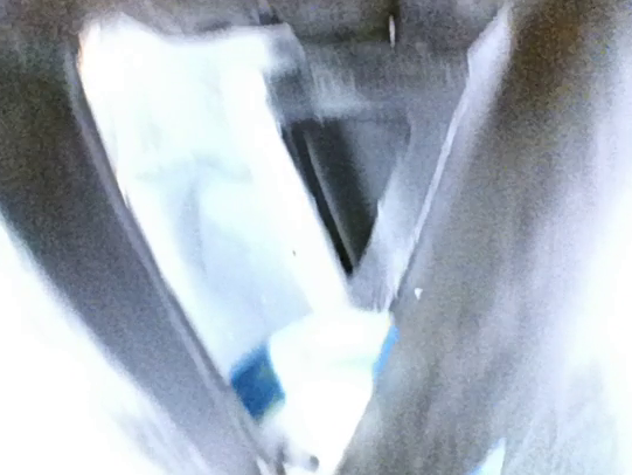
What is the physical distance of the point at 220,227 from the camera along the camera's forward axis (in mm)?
111

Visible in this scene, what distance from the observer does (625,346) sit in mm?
103

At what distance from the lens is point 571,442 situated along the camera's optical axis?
97 mm

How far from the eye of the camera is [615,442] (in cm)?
9.6

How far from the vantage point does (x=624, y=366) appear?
0.102 m

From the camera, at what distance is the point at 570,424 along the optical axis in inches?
3.89

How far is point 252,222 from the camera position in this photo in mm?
111

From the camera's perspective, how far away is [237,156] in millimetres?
114

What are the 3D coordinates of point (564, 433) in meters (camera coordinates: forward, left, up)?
(0.098, -0.079, -0.062)

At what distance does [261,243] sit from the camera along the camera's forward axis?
0.359 feet
